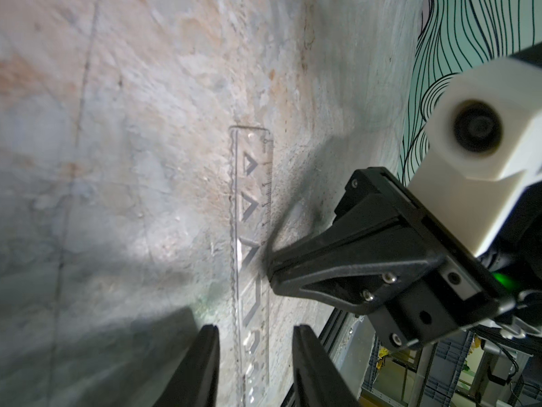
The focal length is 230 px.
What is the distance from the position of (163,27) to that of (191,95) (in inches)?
0.70

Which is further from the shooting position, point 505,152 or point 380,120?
point 380,120

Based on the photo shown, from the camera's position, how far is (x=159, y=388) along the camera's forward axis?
8.2cm

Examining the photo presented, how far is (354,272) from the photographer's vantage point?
0.127 metres

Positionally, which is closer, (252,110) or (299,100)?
(252,110)

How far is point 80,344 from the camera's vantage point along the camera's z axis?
58mm

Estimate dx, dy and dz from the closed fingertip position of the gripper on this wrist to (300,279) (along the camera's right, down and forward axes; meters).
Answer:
(0.022, -0.012, 0.034)

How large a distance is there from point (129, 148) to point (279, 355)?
0.557 feet

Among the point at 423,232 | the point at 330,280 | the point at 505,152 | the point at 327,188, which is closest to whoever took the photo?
the point at 505,152

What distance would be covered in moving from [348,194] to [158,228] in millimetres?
142

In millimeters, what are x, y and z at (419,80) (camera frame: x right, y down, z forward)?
(355, -276, 577)

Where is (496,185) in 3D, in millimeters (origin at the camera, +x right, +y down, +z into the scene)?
(99, -7, 108)

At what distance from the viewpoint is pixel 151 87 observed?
0.212ft

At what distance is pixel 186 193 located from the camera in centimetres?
8.0

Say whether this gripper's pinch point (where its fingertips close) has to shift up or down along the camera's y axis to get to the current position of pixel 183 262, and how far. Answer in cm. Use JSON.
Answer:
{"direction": "up", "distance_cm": 3.1}

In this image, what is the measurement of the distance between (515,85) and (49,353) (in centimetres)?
15.9

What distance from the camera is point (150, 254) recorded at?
0.235ft

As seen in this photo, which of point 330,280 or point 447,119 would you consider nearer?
point 447,119

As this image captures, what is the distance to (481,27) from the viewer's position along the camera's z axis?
50.8 cm

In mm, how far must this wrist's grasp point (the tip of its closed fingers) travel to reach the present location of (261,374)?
79

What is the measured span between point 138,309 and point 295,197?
0.106 meters

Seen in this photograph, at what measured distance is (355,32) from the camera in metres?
0.196

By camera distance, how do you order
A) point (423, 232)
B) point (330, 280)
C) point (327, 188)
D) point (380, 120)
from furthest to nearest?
point (380, 120) → point (327, 188) → point (330, 280) → point (423, 232)

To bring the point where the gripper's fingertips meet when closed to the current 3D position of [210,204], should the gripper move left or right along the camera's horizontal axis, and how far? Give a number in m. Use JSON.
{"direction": "left", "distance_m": 0.018}

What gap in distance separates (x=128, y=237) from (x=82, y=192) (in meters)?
0.017

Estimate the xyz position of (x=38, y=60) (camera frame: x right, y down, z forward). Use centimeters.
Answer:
(-4.8, -2.8, 4.5)

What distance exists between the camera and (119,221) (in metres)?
0.062
